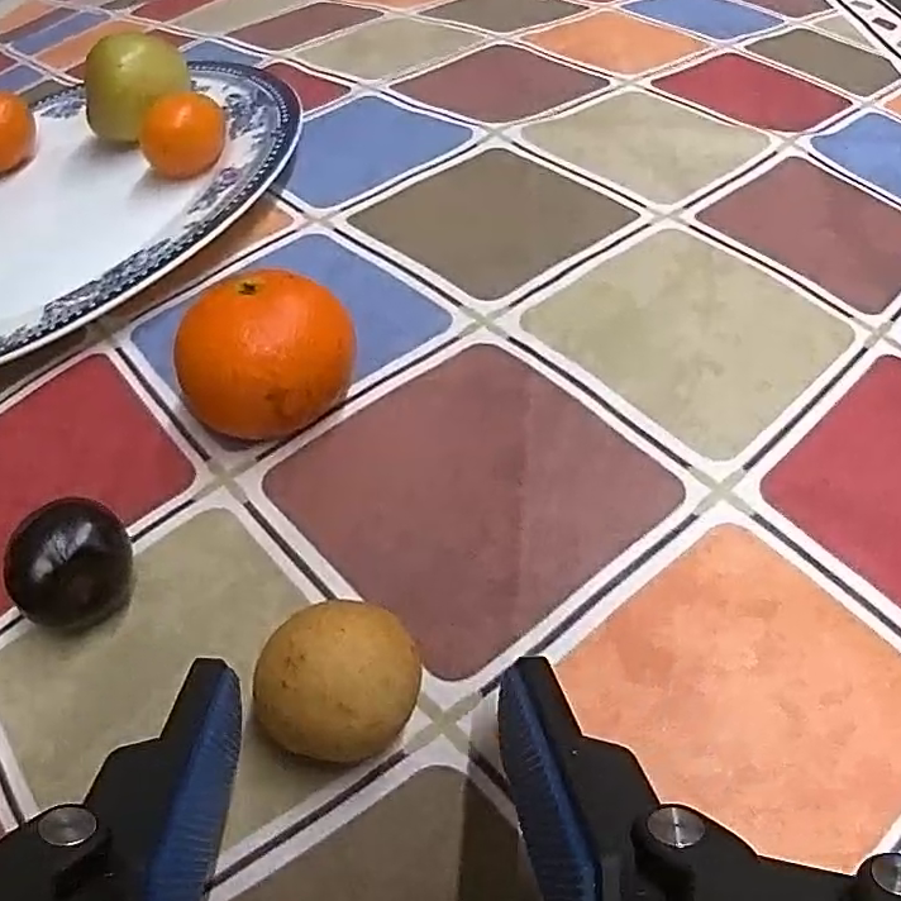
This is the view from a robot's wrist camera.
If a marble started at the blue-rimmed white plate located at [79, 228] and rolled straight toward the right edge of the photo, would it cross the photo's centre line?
yes
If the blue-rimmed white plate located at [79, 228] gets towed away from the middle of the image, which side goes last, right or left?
right
